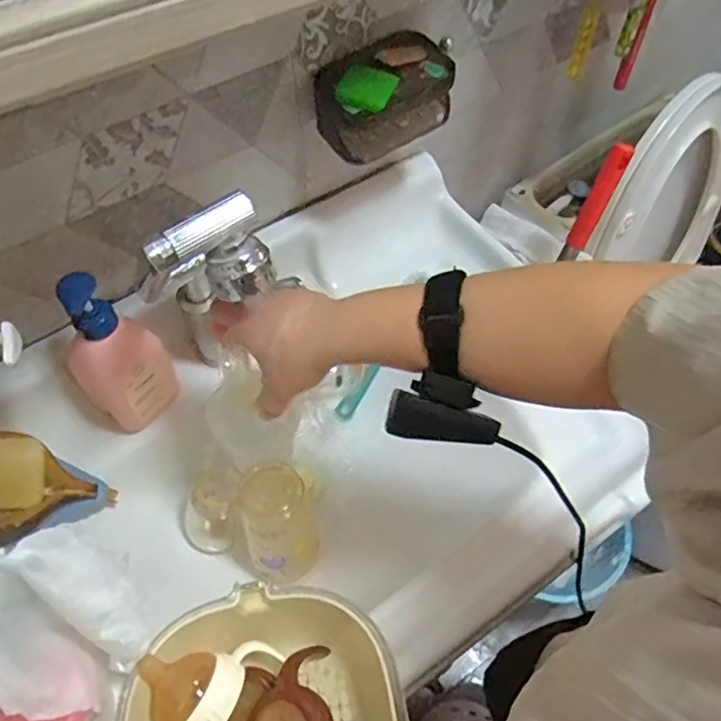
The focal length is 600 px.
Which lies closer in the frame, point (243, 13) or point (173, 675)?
point (243, 13)

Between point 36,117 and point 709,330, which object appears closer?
point 709,330

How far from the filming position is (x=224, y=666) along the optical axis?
44.7 cm

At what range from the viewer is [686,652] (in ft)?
0.749

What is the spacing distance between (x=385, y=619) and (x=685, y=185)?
0.788 m

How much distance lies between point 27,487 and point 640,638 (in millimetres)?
526

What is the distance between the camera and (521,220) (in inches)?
35.53

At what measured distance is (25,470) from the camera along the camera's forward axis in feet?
1.810

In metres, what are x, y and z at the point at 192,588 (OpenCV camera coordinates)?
(-0.184, 0.249, 0.651)

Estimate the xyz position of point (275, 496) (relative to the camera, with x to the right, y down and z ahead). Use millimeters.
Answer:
(-86, 138, 604)

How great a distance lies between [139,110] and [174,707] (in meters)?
0.480

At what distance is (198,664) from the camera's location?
0.447m

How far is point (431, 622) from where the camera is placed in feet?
1.950

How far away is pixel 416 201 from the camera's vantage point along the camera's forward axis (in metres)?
0.775

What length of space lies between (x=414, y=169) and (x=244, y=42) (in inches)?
11.76

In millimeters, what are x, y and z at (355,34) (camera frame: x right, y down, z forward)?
(-4, -320, 585)

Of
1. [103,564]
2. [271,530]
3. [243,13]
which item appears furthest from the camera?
[271,530]

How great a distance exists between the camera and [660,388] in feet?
0.999

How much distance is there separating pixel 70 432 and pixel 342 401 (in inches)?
12.43

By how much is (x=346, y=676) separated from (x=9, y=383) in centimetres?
43.0

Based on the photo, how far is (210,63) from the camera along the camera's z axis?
0.517m

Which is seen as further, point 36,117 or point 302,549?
point 302,549

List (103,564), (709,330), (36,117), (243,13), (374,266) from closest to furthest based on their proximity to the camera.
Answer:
(709,330) < (243,13) < (103,564) < (36,117) < (374,266)
